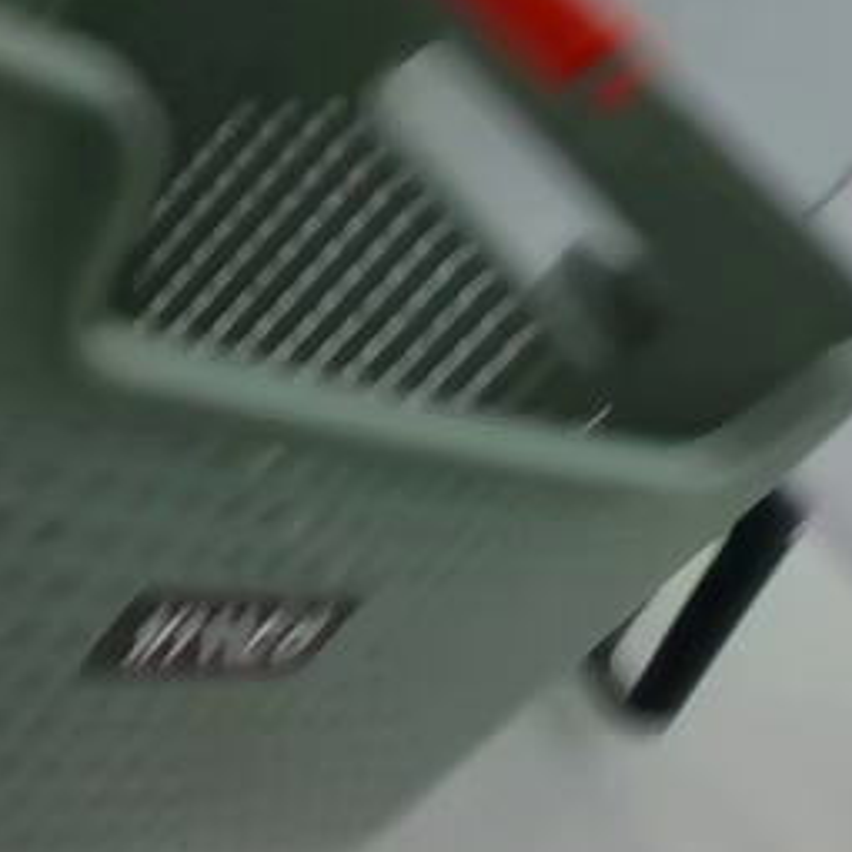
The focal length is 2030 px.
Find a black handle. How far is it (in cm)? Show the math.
Position in the image: (639, 696)
Edge pixels: (609, 709), (803, 516)
Size in the image = √((803 - 609)² + (709 - 516)²) = 274 px
Physical size ≈ 8.4 cm
Distance from the camera = focal length · physical size / size in the image = 2030 · 8.4 / 274 = 62.2 cm
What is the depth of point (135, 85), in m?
0.564
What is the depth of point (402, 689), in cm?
40.0
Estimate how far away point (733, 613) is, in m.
0.606
